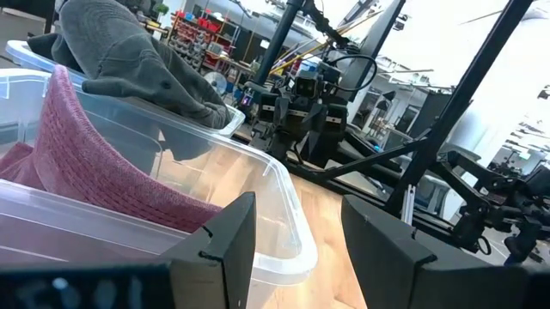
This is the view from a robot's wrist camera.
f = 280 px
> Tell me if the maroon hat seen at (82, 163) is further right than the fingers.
No.
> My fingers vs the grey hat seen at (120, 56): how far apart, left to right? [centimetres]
Left: 17.6 cm.
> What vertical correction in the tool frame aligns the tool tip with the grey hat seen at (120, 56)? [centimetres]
Up: 5.7 cm.
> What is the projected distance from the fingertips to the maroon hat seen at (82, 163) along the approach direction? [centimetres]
Approximately 3.7 cm.
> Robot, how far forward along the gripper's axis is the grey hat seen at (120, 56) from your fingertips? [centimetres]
Approximately 21.2 cm.
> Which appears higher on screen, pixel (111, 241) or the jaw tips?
The jaw tips.
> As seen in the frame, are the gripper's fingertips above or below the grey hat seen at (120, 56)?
Below.
